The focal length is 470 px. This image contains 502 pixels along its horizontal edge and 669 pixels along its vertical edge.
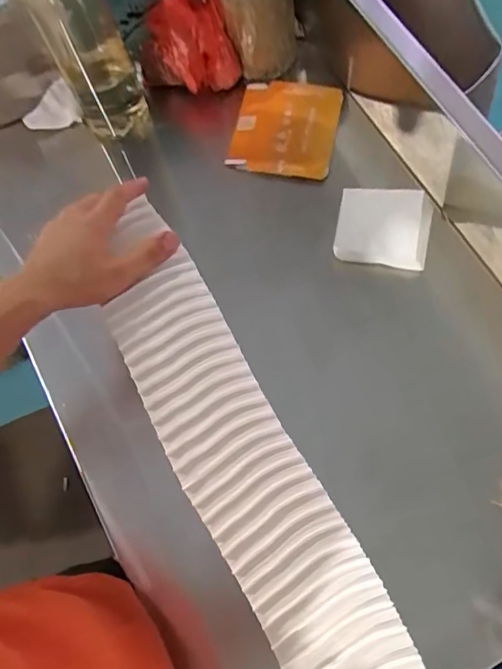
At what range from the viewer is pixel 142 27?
26.72 inches

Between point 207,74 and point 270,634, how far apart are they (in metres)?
0.655

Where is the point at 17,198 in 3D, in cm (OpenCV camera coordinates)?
(-30.5, -16.8, 74.8)

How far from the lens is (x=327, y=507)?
0.355 meters

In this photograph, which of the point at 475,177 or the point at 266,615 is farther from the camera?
the point at 475,177

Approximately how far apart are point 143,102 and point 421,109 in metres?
0.353

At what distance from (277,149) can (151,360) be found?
346 millimetres

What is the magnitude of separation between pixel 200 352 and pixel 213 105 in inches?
15.62

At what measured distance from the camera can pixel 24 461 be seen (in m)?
1.416

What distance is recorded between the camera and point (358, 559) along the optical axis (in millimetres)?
333

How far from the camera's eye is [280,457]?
0.381 metres

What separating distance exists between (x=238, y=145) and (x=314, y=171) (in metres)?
0.100

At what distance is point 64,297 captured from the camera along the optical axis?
1.438 feet

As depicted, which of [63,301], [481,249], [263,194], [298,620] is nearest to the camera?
[298,620]

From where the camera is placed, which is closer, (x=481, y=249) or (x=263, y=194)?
(x=481, y=249)

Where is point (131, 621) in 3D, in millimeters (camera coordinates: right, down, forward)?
(-98, 238, 368)

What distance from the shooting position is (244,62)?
69.4cm

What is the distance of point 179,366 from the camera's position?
1.426 ft

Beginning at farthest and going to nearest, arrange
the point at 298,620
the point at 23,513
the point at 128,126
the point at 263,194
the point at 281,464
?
the point at 23,513 > the point at 128,126 > the point at 263,194 > the point at 281,464 > the point at 298,620

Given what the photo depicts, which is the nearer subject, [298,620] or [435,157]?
[298,620]

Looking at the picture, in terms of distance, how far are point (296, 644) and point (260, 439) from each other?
16.1 cm

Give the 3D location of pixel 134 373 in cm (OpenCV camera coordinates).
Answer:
(-9.8, 4.0, 43.3)

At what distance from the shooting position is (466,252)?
536 millimetres
